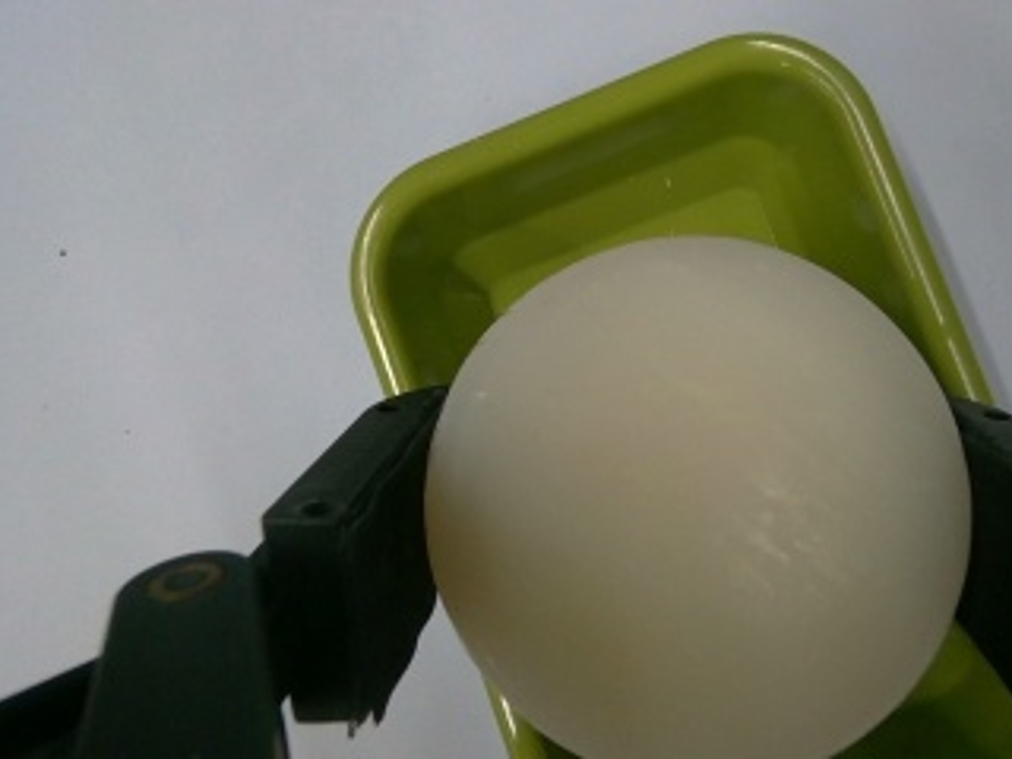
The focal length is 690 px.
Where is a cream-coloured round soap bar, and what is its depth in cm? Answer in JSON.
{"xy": [700, 504], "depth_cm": 7.1}
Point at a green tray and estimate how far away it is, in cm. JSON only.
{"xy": [728, 143], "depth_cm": 12.8}
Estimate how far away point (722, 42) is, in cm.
11.1
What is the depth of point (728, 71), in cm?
11.2
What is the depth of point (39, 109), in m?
0.16
